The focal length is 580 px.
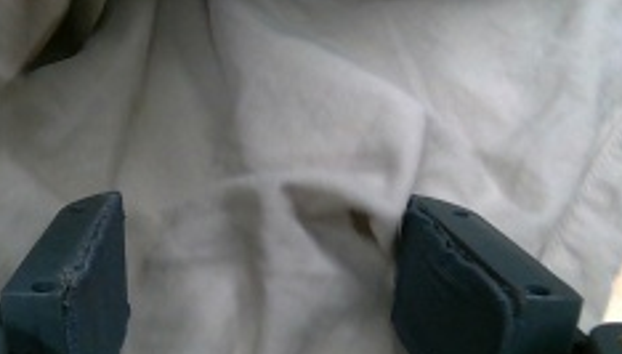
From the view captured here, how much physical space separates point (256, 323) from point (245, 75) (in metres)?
0.06

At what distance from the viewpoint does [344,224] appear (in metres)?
0.10

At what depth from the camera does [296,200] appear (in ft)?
0.34

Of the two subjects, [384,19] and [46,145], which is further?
[384,19]

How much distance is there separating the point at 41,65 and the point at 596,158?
0.380ft

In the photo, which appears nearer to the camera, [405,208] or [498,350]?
[498,350]

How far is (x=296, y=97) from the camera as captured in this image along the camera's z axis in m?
0.12

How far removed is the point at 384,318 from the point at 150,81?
7.4cm

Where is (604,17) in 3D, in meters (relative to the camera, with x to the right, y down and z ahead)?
(0.068, -0.037, 0.151)

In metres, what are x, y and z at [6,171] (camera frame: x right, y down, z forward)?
(-0.059, -0.001, 0.105)

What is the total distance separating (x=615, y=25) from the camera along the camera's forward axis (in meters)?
0.15

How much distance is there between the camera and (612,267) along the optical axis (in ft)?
0.35

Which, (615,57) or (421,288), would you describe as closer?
(421,288)

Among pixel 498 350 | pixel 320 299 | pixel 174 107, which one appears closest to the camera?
pixel 498 350

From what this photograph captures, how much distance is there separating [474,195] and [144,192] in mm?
61

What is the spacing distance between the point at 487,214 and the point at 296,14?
68 mm

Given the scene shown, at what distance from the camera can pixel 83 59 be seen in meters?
0.13

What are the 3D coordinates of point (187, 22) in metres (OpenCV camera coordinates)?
(-0.031, -0.038, 0.143)

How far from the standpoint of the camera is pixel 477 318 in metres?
0.08

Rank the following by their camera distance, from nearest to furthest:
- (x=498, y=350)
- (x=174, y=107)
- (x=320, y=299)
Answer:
(x=498, y=350)
(x=320, y=299)
(x=174, y=107)

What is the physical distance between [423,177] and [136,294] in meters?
0.06

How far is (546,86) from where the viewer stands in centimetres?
13.2

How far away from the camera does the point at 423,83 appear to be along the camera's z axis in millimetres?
130
